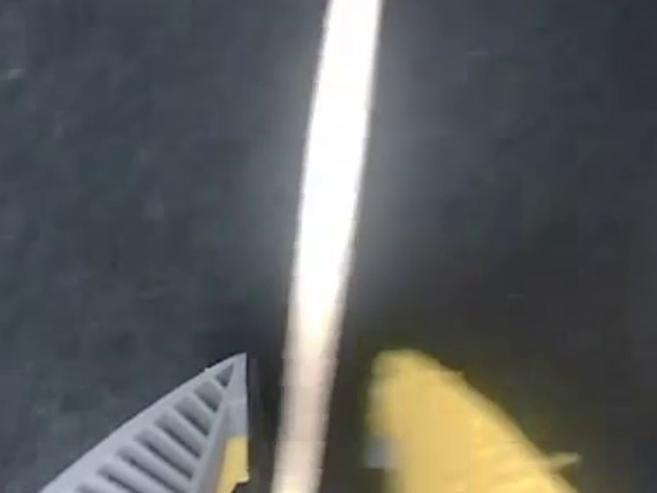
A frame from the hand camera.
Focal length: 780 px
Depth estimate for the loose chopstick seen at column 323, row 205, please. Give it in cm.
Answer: 12.7 centimeters
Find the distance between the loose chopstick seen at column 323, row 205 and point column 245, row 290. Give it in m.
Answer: 0.020 meters
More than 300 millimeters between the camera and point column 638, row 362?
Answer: no
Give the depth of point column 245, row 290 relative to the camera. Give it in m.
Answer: 0.132 meters
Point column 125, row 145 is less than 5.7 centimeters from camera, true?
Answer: no
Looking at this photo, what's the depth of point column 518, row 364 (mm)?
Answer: 138 millimeters
